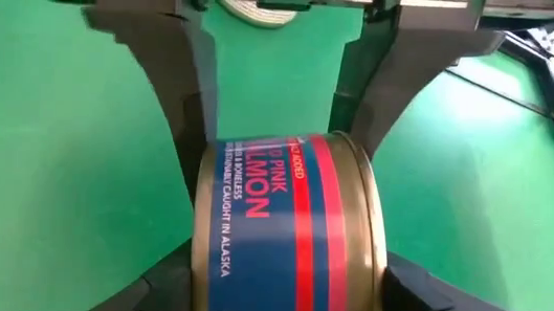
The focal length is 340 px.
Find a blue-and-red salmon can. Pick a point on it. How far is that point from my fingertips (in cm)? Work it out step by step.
Where the fingertips would meet: at (279, 246), depth ≈ 10.9 cm
Blue-and-red salmon can: at (289, 257), depth ≈ 7.8 cm
Forward = object depth - fingertip depth = 7.8 - 10.9 = -3.1 cm
Right of the fingertips ≈ -0.1 cm
Down from the fingertips ≈ -0.3 cm
Distance = √(forward² + right² + down²) = √((-3.1)² + (-0.1)² + (-0.3)²) = 3.1 cm
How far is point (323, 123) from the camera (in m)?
0.262
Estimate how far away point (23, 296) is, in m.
0.145
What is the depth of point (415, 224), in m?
0.260
